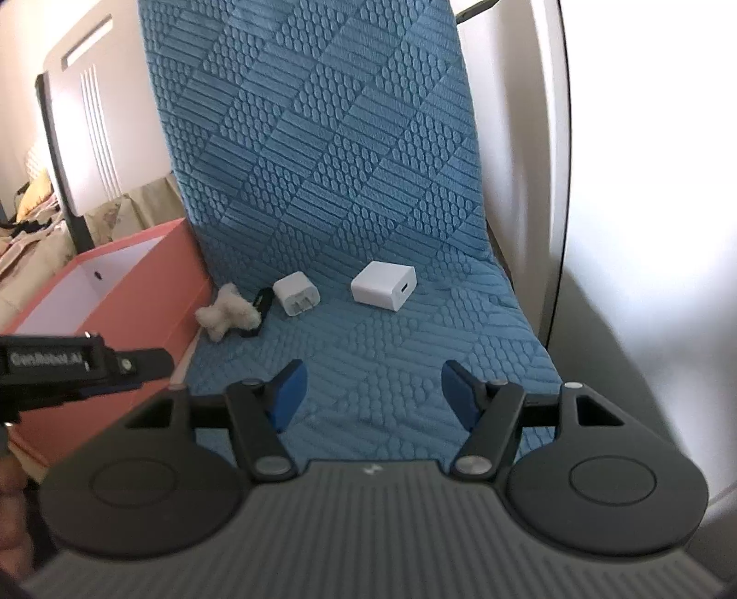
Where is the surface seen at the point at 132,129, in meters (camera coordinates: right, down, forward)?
(-0.350, -0.226, 0.367)

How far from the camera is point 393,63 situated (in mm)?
308

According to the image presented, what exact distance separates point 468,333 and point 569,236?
221 mm

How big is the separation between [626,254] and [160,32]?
577 millimetres

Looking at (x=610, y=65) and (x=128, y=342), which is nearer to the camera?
(x=610, y=65)

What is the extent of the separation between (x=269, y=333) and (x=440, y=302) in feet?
0.626

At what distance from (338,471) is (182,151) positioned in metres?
0.412

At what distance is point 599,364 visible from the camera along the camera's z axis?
14.24 inches

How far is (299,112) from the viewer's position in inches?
13.23

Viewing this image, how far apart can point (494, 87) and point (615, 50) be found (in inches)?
19.23

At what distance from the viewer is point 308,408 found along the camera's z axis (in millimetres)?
275

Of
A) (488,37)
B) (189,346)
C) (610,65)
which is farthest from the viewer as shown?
(488,37)

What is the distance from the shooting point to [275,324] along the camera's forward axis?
15.06 inches

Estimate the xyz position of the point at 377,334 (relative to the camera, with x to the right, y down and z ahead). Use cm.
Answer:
(0.3, 4.8, 33.7)

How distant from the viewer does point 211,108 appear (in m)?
0.324

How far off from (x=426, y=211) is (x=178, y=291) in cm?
31.5

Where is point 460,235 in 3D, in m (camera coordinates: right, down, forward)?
(0.104, -0.060, 0.401)

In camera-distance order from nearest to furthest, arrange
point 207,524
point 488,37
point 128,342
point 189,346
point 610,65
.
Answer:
point 207,524 → point 610,65 → point 128,342 → point 189,346 → point 488,37

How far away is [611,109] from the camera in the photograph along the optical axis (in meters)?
0.234

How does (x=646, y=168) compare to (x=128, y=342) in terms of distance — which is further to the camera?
(x=128, y=342)

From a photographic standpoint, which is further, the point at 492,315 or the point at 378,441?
the point at 492,315

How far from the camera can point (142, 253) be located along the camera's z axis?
435 mm

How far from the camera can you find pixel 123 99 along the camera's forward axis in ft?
1.122
